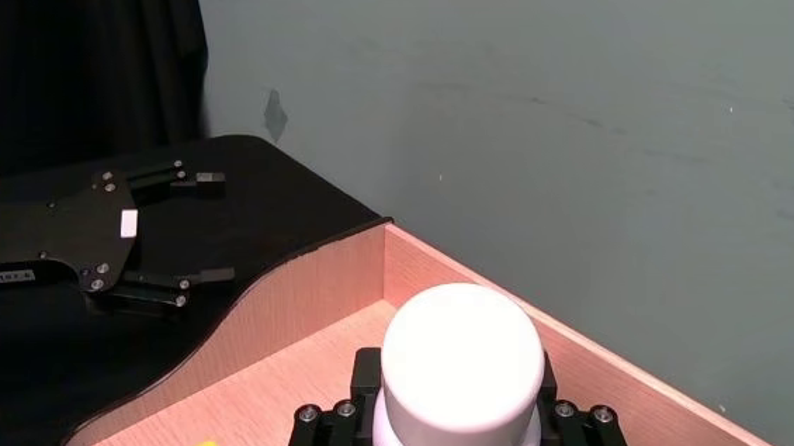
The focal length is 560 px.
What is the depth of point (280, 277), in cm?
29.0
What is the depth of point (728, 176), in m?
0.335
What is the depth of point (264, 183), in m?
0.686
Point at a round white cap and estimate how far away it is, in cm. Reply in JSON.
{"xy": [461, 349], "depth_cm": 11.9}
